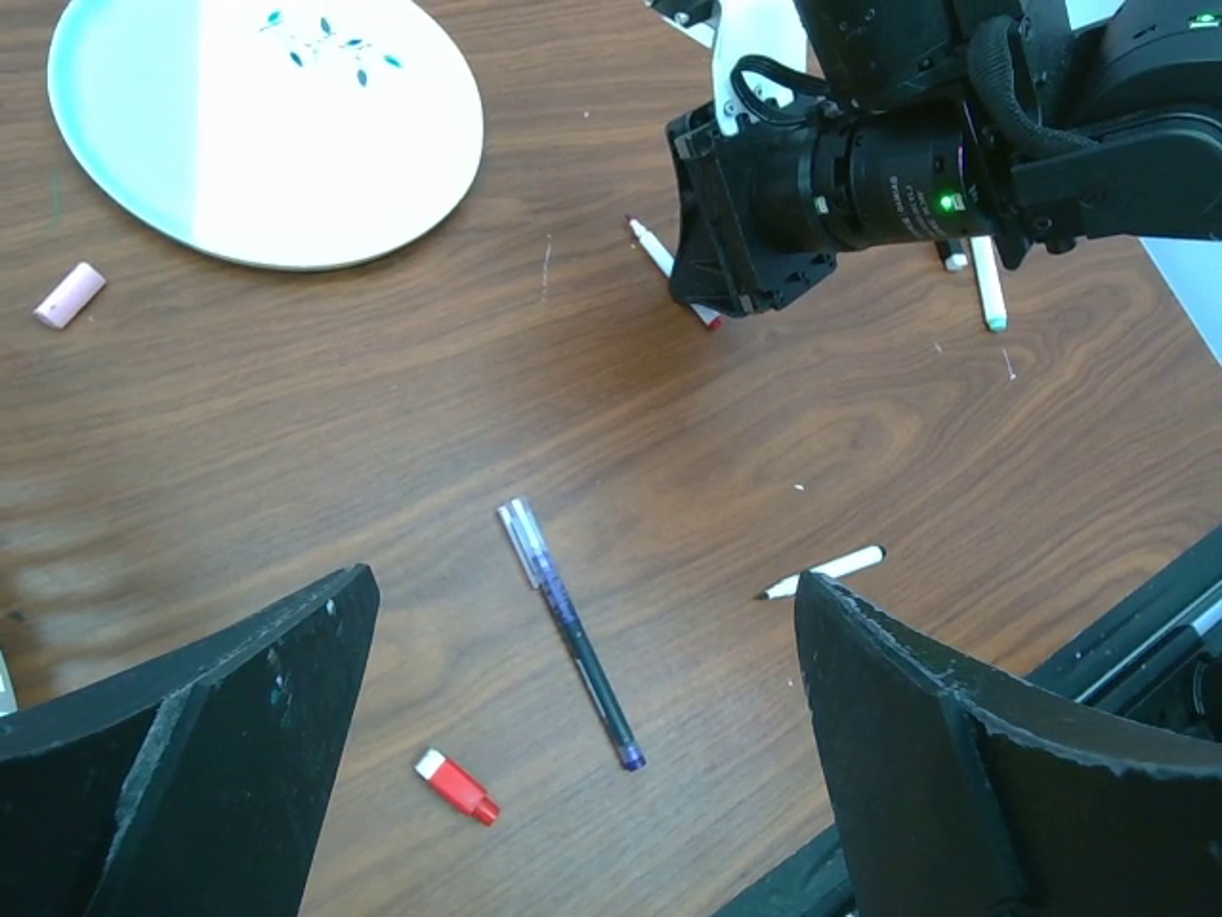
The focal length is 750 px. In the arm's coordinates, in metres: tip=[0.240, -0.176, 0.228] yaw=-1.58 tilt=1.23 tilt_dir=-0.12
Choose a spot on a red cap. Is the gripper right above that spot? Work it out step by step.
Red cap: pixel (455, 784)
Where the gripper would land: (459, 680)
Offset right in the picture ~ 0.000 m
Offset up in the picture ~ -0.044 m
Picture right, in the arm's axes = (cos(yaw), sin(yaw)) = (cos(-1.58), sin(-1.58)) = (-0.009, -1.000)
Picture up, in the arm's axes = (-sin(yaw), cos(yaw)) = (1.000, -0.009)
Move = offset right * picture right + offset up * picture up = 0.000 * (-0.009, -1.000) + (-0.044) * (1.000, -0.009) = (-0.044, 0.000) m
New position = tip + move = (0.240, -0.176) + (-0.044, 0.000) = (0.196, -0.176) m
Distance to move = sqrt((-0.044)**2 + 0.000**2) = 0.044 m
Lined up (within 0.02 m)? 0.044 >= 0.02, so no
